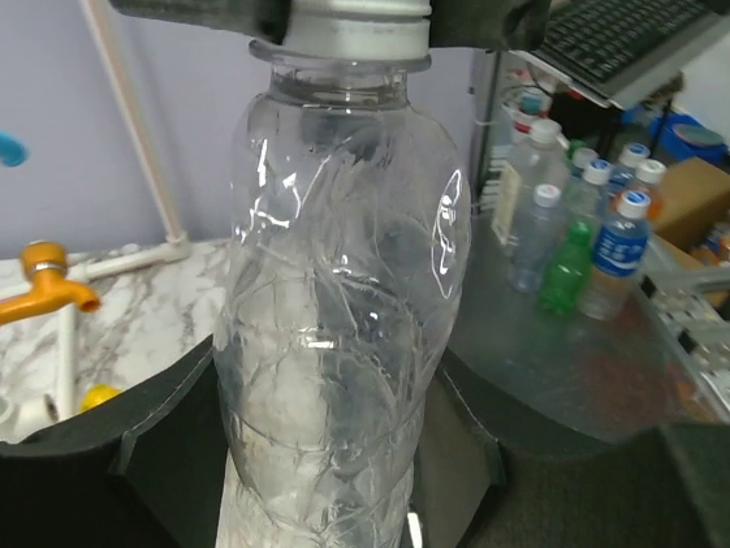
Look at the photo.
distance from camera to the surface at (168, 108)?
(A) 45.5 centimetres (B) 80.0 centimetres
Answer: B
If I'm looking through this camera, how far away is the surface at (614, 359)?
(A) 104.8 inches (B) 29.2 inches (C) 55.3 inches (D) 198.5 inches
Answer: B
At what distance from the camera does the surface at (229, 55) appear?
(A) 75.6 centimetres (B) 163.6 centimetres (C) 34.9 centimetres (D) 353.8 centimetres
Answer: A
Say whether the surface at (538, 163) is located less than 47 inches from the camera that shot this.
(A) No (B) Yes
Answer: B
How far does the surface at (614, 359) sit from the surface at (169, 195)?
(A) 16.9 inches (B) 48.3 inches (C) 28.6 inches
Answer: C
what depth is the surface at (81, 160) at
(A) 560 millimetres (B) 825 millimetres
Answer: B
